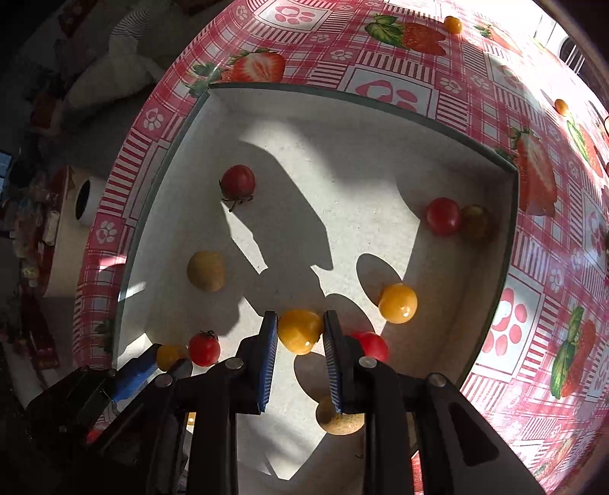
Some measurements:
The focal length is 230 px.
<question>The spot at pixel (303, 324) and the spot at pixel (178, 400): which is further from the camera?
A) the spot at pixel (178, 400) B) the spot at pixel (303, 324)</question>
<answer>B</answer>
<question>I need the depth offset of the spot at pixel (182, 357) relative to the spot at pixel (489, 174), please.
A) 4.4 centimetres B) 6.4 centimetres</question>
<answer>A</answer>
<question>Tell me how far into the scene the spot at pixel (261, 71) sits, measured from the camera.
A) 9.5 centimetres B) 16.1 centimetres</question>
<answer>B</answer>
